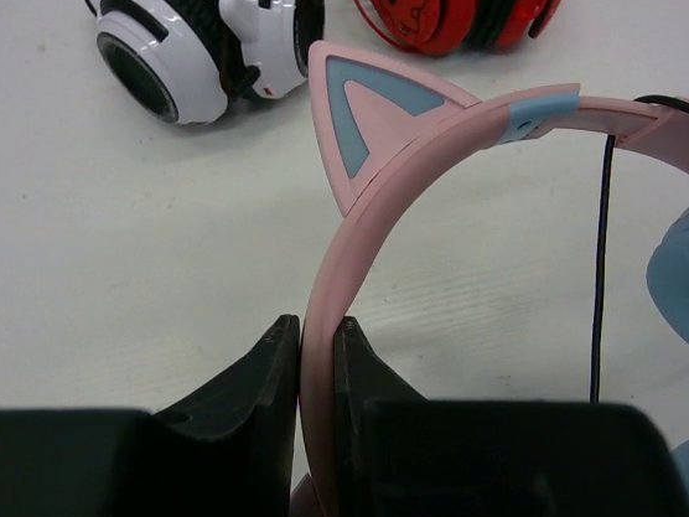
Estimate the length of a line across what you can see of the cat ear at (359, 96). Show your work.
Physical size ≈ 4.0 cm
Endpoints: (315, 44), (403, 148)
Apparent size = √((403 - 315)² + (148 - 44)²) = 136 px
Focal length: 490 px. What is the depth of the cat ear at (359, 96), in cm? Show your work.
Depth = focal length · physical size / apparent size = 490 · 4.0 / 136 = 14.4 cm
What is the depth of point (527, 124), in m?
0.14
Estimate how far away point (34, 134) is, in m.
0.34
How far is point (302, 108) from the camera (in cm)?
35.9
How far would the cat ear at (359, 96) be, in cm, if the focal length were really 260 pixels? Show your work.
Depth = focal length · physical size / apparent size = 260 · 4.0 / 136 = 7.6 cm
